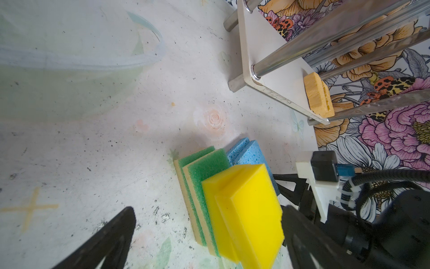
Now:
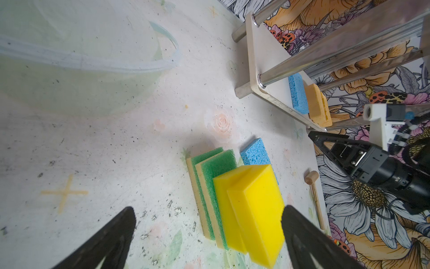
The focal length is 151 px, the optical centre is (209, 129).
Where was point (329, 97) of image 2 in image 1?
[331, 86]
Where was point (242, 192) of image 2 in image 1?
[230, 199]
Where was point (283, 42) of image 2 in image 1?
[280, 30]
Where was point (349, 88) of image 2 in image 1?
[352, 75]
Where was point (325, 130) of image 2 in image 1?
[327, 120]
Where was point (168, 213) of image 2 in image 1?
[155, 221]
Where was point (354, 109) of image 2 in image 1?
[358, 97]
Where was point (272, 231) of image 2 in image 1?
[266, 238]
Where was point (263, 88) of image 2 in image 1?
[257, 79]
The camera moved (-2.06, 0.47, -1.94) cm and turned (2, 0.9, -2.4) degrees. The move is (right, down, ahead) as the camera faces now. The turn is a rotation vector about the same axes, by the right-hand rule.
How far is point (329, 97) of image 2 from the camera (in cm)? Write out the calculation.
Same point in image 1: (331, 86)
Lens distortion: small
Corrected for the turn = (331, 86) rotated by (-2, -0.9, 2.4) degrees = (328, 97)
Disparity in x = 328 - 329 = -1 px, too small to triangulate
Estimated depth: about 71.1 cm
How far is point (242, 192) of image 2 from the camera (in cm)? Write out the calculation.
Same point in image 1: (230, 199)
Lens distortion: small, but non-square pixels can throw off triangulation
Estimated depth: about 16.2 cm
